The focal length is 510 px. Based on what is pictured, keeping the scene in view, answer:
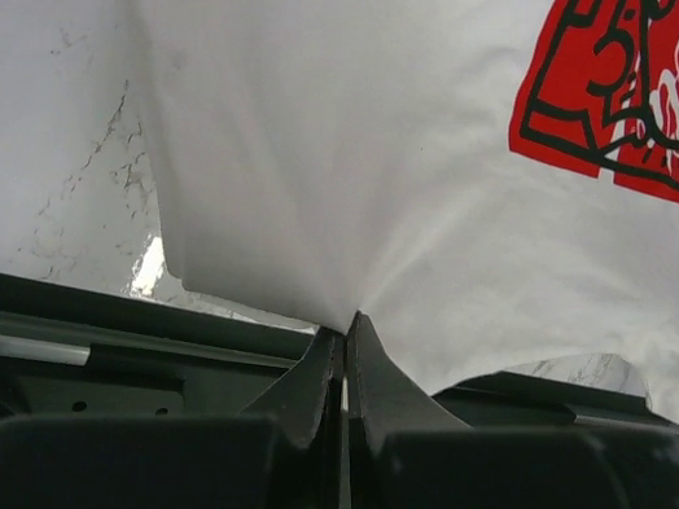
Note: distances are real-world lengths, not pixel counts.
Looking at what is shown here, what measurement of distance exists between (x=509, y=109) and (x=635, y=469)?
0.28 m

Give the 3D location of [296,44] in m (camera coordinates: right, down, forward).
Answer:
(-0.018, -0.087, 0.212)

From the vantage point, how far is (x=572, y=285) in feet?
1.16

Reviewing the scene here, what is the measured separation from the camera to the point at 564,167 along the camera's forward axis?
0.33m

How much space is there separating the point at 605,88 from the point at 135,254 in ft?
0.94

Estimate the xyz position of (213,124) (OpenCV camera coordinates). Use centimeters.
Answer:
(-5.1, -5.2, 20.5)

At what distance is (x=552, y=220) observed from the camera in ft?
1.11

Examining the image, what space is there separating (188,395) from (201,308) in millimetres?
54

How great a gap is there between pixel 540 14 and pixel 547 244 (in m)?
0.15

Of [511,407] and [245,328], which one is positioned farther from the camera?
[511,407]

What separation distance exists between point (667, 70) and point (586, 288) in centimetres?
15.4

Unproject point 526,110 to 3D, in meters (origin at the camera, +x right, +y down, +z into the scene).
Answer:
(0.107, -0.082, 0.288)

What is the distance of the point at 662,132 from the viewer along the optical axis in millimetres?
357

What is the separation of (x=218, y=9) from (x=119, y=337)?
156mm

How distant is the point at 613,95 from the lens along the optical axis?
12.40 inches

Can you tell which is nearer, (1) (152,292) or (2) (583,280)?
(1) (152,292)

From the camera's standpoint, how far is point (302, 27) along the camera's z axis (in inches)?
8.28

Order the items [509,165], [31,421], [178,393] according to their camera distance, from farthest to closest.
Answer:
1. [509,165]
2. [178,393]
3. [31,421]

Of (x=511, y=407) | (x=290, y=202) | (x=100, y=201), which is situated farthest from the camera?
(x=511, y=407)

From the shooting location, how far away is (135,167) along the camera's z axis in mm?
210

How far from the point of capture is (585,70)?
294 millimetres

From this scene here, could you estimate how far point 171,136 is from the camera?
0.20m

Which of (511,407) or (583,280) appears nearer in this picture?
(583,280)
